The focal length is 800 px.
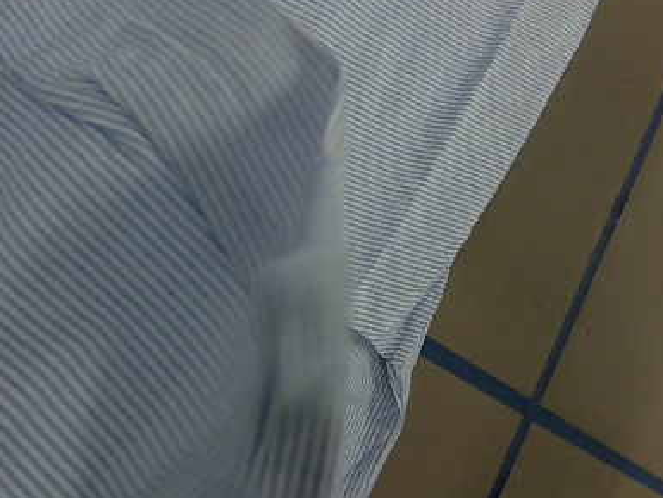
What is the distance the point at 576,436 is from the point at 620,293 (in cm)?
9.1

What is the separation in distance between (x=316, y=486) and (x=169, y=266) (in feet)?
0.259

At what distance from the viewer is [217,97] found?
0.826ft

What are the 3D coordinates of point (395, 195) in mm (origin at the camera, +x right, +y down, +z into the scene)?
(28, -24, 353)

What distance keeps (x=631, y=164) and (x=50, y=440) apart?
0.382 meters

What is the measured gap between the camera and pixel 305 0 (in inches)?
12.14

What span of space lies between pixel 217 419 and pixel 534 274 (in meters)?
0.259

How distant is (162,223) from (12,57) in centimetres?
7.0

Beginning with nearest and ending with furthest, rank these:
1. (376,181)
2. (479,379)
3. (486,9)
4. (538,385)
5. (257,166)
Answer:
(257,166), (376,181), (486,9), (479,379), (538,385)

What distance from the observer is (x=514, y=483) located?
46.6 centimetres

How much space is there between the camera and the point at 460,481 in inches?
17.11

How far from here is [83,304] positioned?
0.237 metres

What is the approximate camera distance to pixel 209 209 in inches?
9.85

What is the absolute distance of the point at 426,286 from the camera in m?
0.371

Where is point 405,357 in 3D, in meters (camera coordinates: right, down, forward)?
(0.034, 0.049, 0.373)

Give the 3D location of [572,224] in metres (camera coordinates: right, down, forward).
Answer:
(0.135, -0.014, 0.458)

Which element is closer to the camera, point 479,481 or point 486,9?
point 486,9

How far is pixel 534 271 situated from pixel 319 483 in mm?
258

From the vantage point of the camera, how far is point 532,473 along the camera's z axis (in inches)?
18.73

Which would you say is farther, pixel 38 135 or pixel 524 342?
pixel 524 342

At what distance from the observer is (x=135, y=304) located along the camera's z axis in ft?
0.788

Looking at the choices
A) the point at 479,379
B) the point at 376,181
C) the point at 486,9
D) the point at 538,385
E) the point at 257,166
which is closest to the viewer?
the point at 257,166

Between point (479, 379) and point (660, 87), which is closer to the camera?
point (479, 379)
